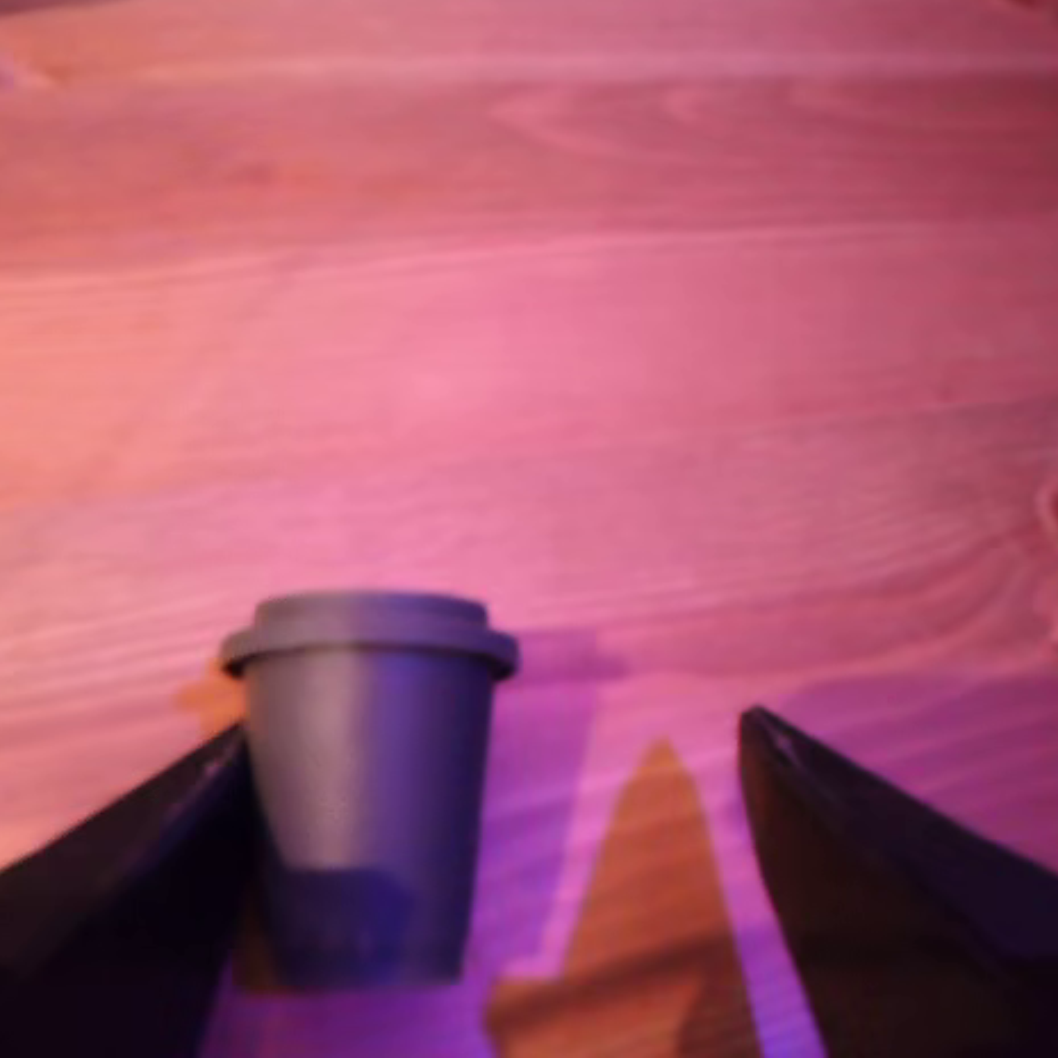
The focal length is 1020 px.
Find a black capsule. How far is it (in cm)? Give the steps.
Location: (367, 774)
Edges: (365, 591), (383, 986)
Apparent size = sqrt((383 - 365)**2 + (986 - 591)**2) = 395 px
Physical size ~ 4.2 cm
Depth = focal length * physical size / apparent size = 1020 * 4.2 / 395 = 10.8 cm
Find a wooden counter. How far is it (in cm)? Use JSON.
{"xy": [633, 376], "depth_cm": 18.4}
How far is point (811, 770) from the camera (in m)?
0.11
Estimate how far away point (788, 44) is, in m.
0.24
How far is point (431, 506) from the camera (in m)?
0.16
